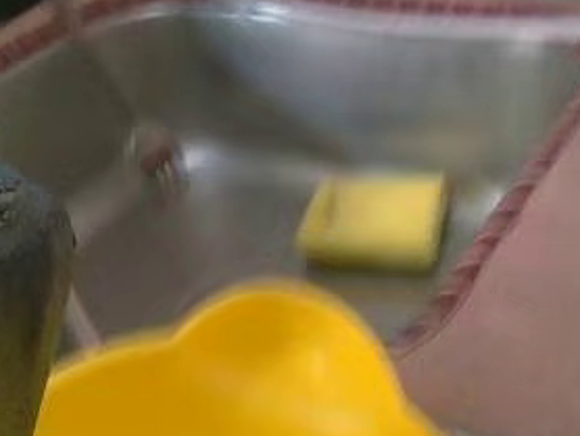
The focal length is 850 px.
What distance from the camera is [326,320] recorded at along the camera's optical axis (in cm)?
20.7

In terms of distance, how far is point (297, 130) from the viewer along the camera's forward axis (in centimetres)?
65.1

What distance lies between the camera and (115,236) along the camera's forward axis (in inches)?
26.39

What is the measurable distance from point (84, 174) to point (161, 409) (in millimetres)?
512

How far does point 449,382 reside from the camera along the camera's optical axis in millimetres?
275

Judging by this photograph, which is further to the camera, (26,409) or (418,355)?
(418,355)

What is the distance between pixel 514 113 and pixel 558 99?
3.9 centimetres

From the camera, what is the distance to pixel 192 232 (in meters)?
0.663

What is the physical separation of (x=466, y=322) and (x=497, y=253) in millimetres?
41

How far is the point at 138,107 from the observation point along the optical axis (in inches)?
27.02

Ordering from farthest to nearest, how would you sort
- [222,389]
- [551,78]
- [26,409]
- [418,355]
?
[551,78] → [418,355] → [222,389] → [26,409]

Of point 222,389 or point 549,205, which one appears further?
point 549,205

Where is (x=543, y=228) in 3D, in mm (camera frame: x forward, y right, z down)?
(333, 100, 4)

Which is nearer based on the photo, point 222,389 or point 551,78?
point 222,389

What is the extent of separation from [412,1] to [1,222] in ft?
1.631

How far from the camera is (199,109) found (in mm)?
686

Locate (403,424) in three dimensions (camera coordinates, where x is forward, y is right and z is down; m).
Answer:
(0.188, 0.025, 0.046)

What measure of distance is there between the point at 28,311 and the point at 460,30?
0.466 m

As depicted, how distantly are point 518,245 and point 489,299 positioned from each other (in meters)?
0.033

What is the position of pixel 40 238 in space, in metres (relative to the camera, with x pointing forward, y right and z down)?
(0.091, -0.027, 0.002)

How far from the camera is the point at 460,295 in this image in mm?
313

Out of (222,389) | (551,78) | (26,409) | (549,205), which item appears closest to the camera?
(26,409)

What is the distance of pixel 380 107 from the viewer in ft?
1.942
